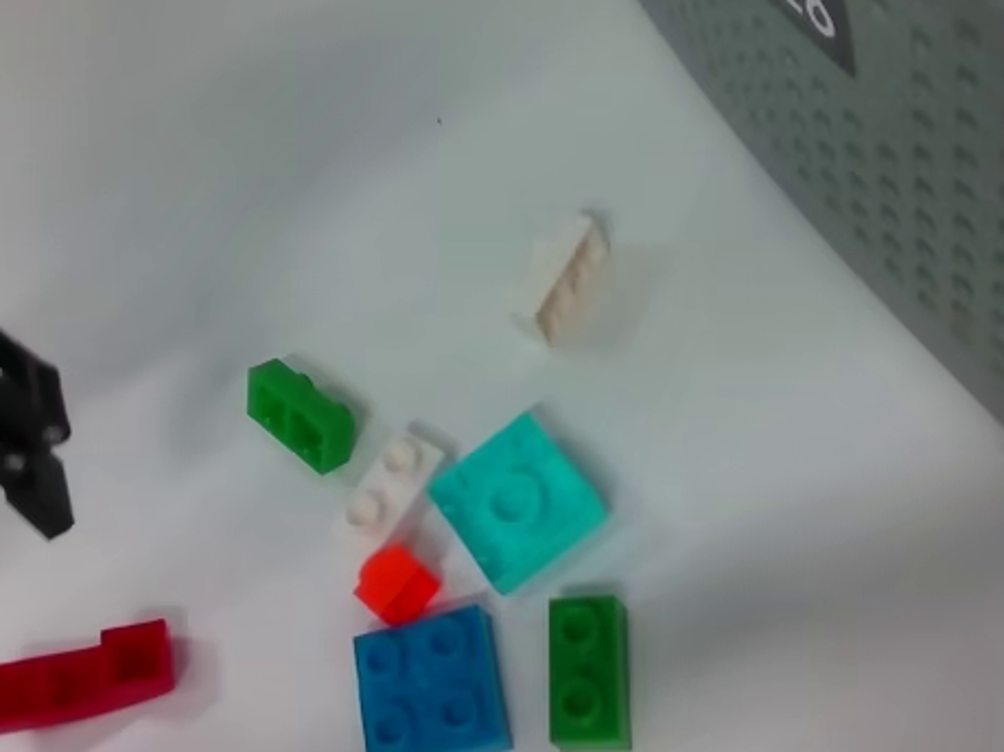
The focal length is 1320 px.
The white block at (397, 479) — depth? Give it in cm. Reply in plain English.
That's 32.5 cm.

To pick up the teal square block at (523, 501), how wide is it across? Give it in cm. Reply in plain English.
It's about 3.3 cm across.

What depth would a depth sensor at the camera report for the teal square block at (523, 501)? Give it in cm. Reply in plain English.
Maybe 31.2 cm.

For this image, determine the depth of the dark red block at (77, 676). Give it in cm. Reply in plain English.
I'd estimate 32.6 cm.

